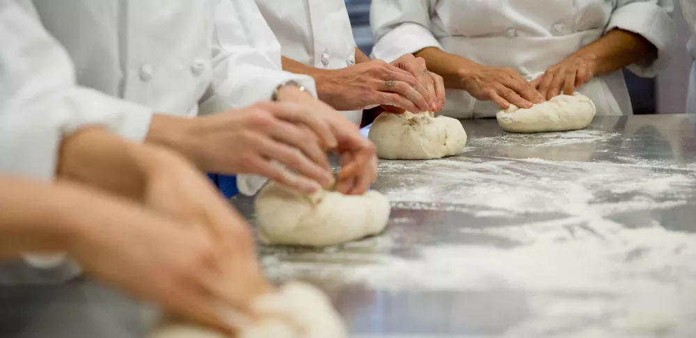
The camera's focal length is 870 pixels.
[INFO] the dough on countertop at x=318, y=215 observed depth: 1047mm
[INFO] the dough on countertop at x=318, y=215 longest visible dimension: 160mm
